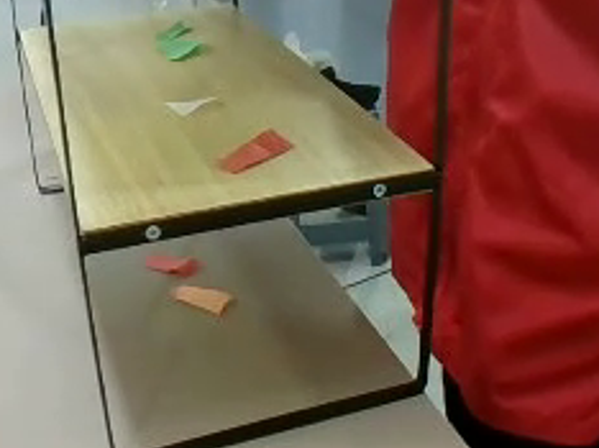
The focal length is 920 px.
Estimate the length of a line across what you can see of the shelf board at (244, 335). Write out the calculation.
Actual size ≈ 19.3 cm
Edge pixels: (102, 364), (361, 312)
Size in the image = sqrt((361 - 102)^2 + (364 - 312)^2) = 264 px
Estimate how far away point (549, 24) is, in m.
0.562
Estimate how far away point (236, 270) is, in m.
0.736
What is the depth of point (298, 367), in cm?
62.4
